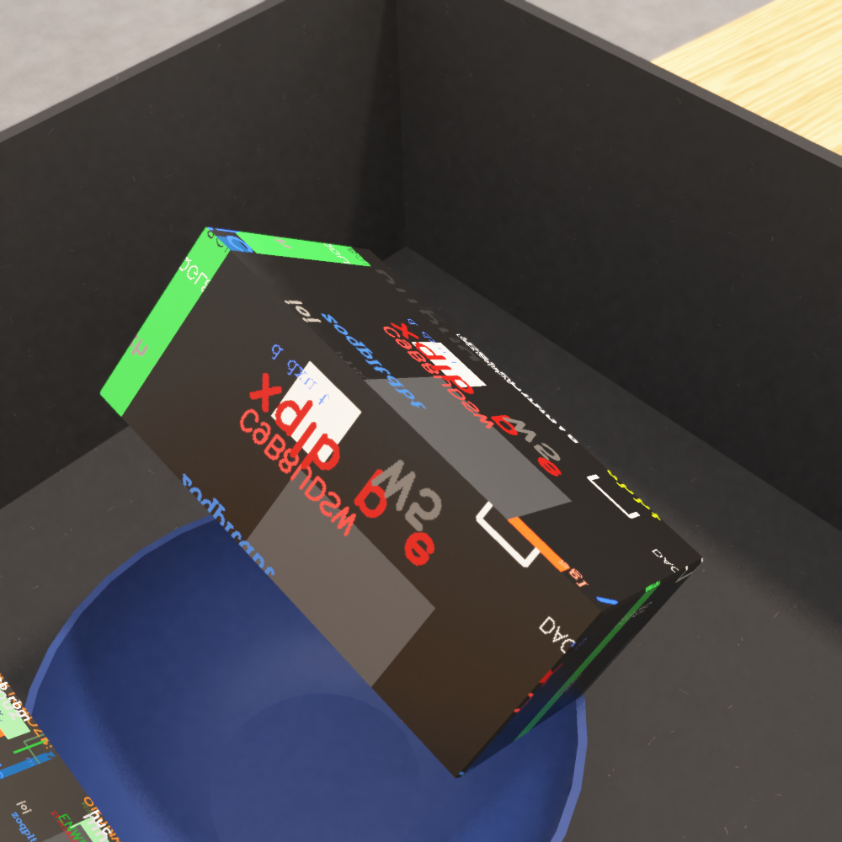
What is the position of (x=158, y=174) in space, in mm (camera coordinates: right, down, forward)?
(-107, -100, 530)

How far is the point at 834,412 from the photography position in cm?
51.3

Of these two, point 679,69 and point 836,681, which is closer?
point 836,681

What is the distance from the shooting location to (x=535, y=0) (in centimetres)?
251.8

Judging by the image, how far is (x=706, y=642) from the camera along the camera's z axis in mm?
515

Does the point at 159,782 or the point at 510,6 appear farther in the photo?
the point at 510,6

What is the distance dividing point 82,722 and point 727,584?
25.9 cm

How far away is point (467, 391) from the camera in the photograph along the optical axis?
1.332 ft

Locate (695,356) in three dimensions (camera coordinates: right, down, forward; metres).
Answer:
(0.118, -0.028, 0.557)

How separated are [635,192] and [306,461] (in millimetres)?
226

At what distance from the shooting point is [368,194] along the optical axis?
0.63m

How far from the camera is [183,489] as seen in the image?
57.3 centimetres

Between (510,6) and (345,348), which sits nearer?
(345,348)

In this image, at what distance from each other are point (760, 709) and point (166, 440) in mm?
253

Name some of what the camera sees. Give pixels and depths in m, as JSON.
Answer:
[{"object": "box", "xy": [395, 487], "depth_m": 0.356}]

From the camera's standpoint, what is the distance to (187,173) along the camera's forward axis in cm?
54.1

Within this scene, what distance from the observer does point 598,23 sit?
245.8 cm

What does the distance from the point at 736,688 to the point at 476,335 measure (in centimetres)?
21.8
